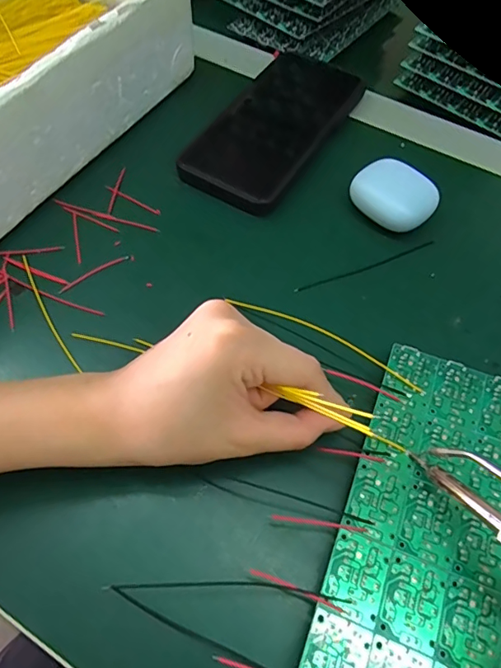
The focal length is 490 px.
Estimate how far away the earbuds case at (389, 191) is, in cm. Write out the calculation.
Edge pixels: (361, 169), (427, 220)
Physical size across the view ≈ 5.7 cm
Apparent size = √((427 - 361)² + (220 - 169)²) = 83 px
Depth = focal length · physical size / apparent size = 490 · 5.7 / 83 = 33.7 cm
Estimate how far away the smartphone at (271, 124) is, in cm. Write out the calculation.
Edge pixels: (322, 62), (215, 197)
Physical size across the view ≈ 13.1 cm
Apparent size = √((322 - 215)² + (197 - 62)²) = 172 px
Depth = focal length · physical size / apparent size = 490 · 13.1 / 172 = 37.3 cm
